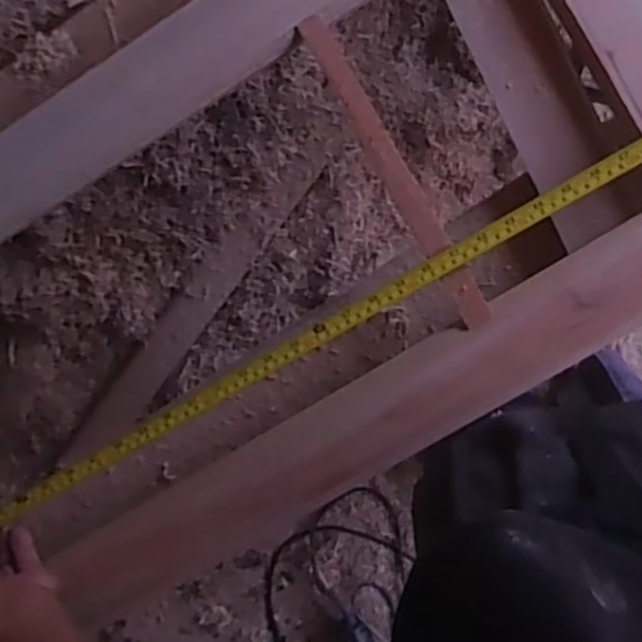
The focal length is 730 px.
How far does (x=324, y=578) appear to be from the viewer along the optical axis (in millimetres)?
1437

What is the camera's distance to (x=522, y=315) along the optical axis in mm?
568

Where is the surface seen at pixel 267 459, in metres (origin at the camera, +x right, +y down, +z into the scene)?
(-0.039, 0.115, 0.635)

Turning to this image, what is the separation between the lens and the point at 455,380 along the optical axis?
23.03 inches

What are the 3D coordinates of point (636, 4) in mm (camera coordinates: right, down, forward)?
(237, -239, 507)

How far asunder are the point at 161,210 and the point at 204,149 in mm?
126

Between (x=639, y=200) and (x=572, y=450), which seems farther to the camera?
(x=639, y=200)

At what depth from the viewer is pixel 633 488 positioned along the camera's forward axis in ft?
1.340

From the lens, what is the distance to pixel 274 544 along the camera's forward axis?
57.82 inches

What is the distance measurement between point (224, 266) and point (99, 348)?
0.914 feet

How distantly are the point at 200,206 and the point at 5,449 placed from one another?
60.4 cm

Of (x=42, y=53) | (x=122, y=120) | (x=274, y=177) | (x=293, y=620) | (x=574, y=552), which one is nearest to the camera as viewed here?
(x=574, y=552)

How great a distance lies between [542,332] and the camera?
56.2cm

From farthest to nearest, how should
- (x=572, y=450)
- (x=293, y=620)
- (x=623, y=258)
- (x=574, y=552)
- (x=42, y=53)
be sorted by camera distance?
(x=293, y=620)
(x=42, y=53)
(x=623, y=258)
(x=572, y=450)
(x=574, y=552)

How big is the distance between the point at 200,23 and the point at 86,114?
12.0cm

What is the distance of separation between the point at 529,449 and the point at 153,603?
1.281 metres

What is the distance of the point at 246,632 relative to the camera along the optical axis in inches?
59.37

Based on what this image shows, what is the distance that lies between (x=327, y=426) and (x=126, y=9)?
41.2 cm

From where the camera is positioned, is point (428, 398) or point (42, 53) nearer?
point (428, 398)

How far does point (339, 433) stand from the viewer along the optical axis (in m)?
0.606

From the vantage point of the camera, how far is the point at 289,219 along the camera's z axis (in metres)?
1.207

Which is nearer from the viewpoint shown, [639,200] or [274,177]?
[639,200]

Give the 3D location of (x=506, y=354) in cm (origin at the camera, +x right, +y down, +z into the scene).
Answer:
(15.1, 2.7, 57.2)
